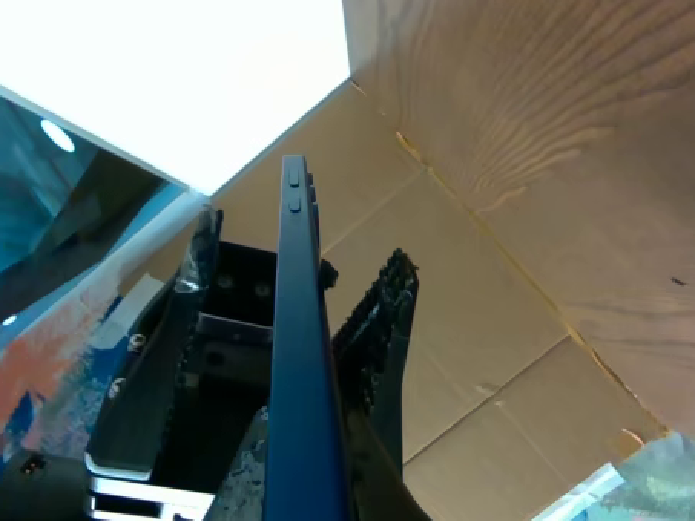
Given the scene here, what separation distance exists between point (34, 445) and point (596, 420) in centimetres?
105.5

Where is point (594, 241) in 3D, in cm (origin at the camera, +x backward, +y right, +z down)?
(-56.5, 26.3, -2.1)

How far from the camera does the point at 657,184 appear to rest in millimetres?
402

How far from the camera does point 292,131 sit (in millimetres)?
938

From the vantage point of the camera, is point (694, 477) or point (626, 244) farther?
point (694, 477)

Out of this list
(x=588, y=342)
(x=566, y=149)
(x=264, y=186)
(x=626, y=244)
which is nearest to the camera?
(x=566, y=149)

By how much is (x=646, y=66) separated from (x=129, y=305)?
0.886m

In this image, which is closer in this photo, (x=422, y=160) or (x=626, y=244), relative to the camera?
(x=626, y=244)

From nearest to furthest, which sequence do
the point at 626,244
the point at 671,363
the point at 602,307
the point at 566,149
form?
the point at 566,149 → the point at 626,244 → the point at 671,363 → the point at 602,307

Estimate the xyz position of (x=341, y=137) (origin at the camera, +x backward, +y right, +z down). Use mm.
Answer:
(-934, -14, -230)

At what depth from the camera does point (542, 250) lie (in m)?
0.734

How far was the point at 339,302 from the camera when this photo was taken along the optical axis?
93.0 cm

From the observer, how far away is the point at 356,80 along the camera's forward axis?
91.5 cm

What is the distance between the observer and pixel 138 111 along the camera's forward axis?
1.984ft

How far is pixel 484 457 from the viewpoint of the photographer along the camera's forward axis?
91.2 cm

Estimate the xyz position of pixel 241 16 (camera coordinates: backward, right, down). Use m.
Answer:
(-0.568, -0.124, -0.285)

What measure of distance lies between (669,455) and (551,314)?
0.308 metres

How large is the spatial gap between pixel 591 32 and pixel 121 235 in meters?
0.875

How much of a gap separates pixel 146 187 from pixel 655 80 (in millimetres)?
857

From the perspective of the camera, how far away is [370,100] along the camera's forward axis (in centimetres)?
92.8

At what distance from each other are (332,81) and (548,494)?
0.825 m

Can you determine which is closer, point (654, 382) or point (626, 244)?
point (626, 244)

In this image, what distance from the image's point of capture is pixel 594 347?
2.820 feet
